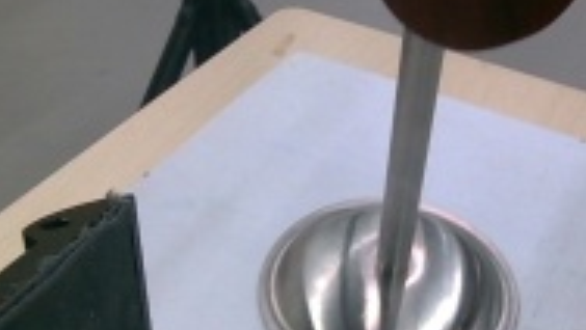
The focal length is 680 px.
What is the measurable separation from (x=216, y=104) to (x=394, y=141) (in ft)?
0.872

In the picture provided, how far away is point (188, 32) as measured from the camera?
1.414m

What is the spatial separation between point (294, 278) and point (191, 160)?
134mm

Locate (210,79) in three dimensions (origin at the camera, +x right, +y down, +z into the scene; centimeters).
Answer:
(-6.7, -7.2, 58.7)

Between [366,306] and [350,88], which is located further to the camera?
[350,88]

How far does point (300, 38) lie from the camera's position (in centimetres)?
64.6

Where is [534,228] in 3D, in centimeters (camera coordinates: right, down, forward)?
(15.8, 4.2, 42.4)

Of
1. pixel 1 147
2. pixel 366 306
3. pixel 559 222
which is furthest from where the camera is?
pixel 1 147

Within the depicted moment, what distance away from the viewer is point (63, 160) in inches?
58.29

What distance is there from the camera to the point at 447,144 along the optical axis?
19.52 inches

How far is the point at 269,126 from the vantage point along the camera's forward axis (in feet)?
1.682

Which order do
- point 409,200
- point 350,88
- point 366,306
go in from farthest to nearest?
point 350,88
point 366,306
point 409,200

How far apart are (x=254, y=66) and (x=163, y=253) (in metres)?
0.241

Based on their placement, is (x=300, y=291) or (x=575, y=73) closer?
(x=300, y=291)

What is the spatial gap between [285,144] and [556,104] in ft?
0.789

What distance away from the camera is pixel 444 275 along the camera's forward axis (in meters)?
0.384

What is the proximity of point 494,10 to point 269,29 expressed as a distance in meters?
0.452

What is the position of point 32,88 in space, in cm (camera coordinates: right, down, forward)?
(-60.4, -17.8, 170.2)

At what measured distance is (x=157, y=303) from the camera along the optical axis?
0.384 m

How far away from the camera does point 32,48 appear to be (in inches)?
72.67

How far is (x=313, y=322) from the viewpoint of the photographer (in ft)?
1.197

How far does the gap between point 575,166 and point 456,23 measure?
0.295 metres
